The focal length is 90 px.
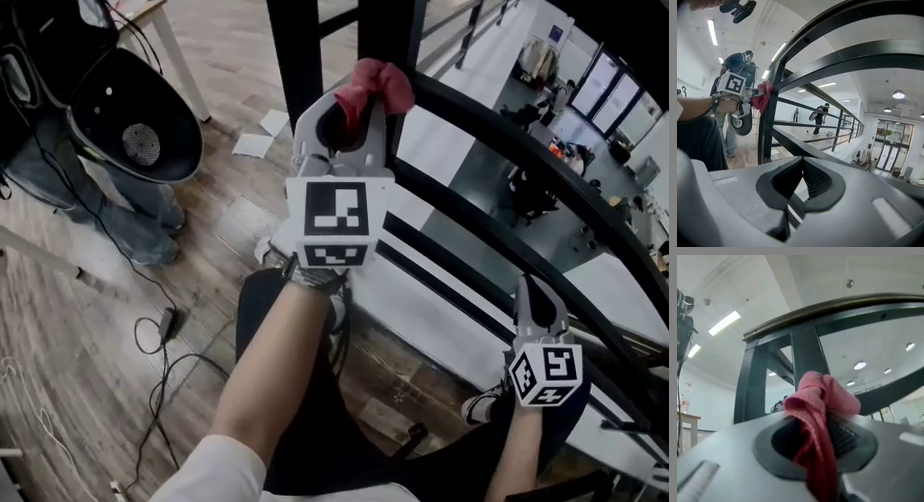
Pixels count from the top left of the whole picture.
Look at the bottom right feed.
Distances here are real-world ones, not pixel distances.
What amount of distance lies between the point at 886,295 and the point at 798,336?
0.857ft

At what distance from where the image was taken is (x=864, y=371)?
17.149 ft

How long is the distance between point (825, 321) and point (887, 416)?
8793mm

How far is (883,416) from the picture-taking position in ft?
17.764

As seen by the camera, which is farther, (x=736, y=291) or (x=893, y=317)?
(x=736, y=291)

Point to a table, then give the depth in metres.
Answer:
[860,306], 0.147 metres

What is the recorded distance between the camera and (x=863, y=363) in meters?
3.076

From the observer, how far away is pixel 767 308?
2158mm

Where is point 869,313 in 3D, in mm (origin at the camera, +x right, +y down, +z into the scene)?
(151, -139, 141)

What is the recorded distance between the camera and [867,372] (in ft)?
17.072

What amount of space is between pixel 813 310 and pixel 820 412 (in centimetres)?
20.1

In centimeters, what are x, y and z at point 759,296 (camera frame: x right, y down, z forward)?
(-116.5, -209.1, 183.4)

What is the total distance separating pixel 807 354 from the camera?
164 mm

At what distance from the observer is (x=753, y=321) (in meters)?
2.465

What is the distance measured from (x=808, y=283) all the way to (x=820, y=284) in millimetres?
297

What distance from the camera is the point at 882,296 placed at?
125 mm

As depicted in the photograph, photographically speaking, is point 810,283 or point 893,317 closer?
point 893,317

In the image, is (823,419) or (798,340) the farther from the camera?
(798,340)
